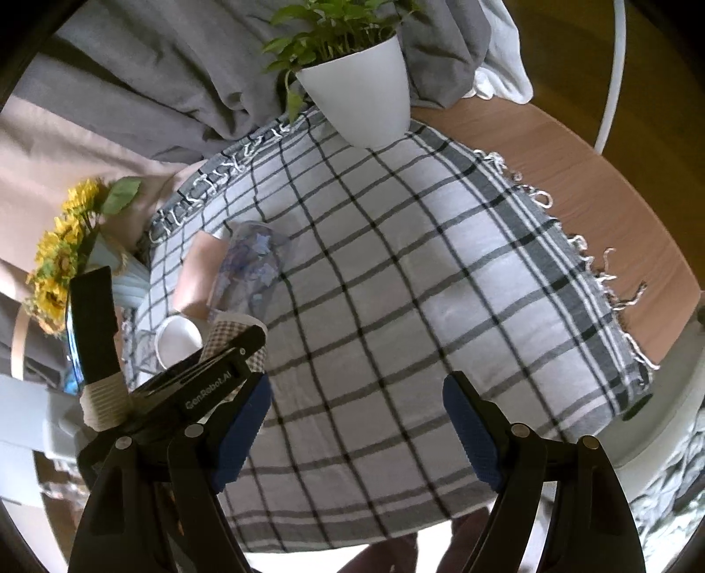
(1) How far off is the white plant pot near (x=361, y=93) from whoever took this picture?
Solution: 24.9 centimetres.
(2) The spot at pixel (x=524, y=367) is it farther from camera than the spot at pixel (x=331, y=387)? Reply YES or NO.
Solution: NO.
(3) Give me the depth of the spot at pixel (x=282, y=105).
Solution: 37.5 centimetres.
